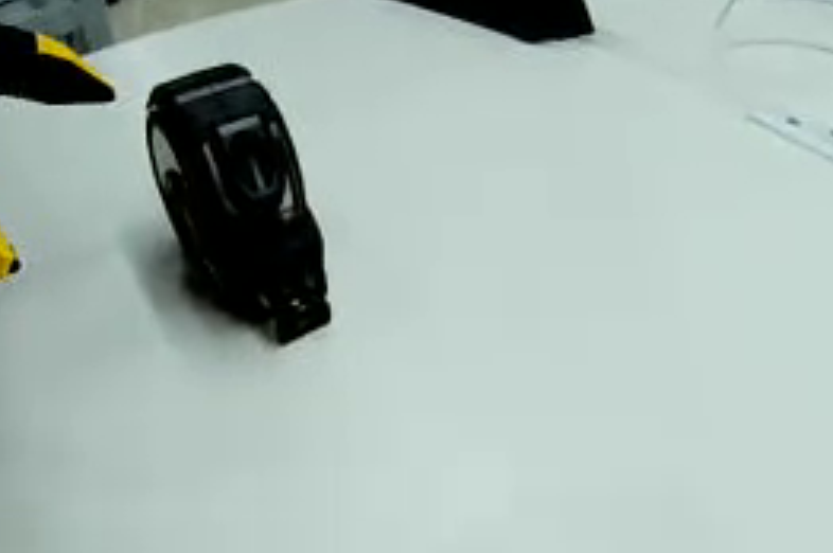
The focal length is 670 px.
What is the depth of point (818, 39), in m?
0.587
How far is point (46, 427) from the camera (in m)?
0.217
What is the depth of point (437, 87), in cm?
44.6
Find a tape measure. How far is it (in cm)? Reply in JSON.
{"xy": [240, 192], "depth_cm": 23.7}
